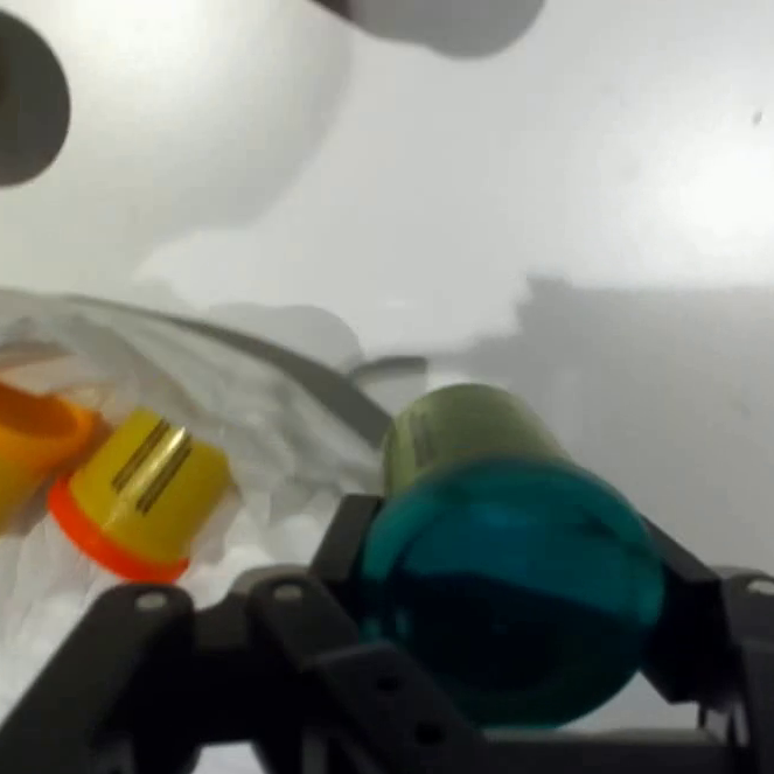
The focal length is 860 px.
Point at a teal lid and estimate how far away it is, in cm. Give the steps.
Pixel: (510, 558)
Edges: (362, 593), (662, 593)
Size in the image = 662 − 362 = 300 px
Physical size ≈ 4.7 cm
Depth = focal length × physical size ÷ size in the image = 860 × 4.7 ÷ 300 = 13.5 cm
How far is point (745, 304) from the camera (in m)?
0.271
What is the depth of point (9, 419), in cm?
25.6
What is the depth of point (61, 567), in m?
0.313
